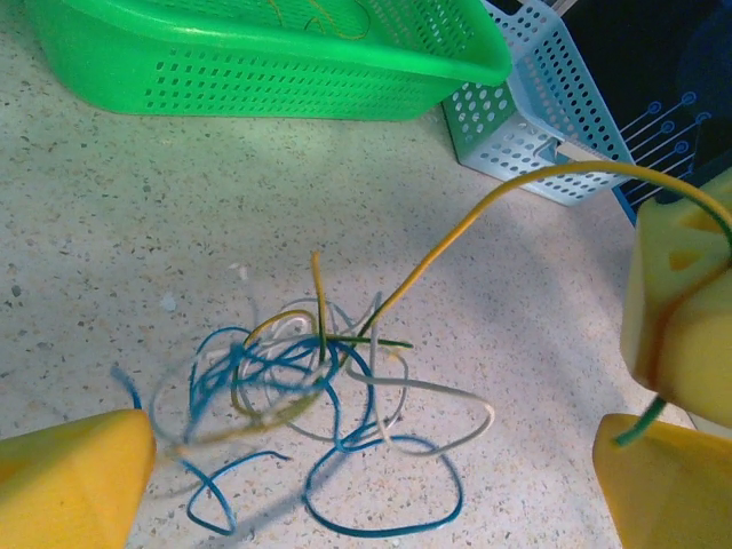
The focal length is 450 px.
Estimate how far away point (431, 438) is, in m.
0.279
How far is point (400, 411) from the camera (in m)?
0.276
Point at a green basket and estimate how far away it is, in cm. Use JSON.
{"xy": [228, 70], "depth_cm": 24.2}
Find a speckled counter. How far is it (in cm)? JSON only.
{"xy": [116, 252], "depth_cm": 22.7}
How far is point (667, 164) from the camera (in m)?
0.654
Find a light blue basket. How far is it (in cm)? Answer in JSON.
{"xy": [522, 114], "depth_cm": 38.8}
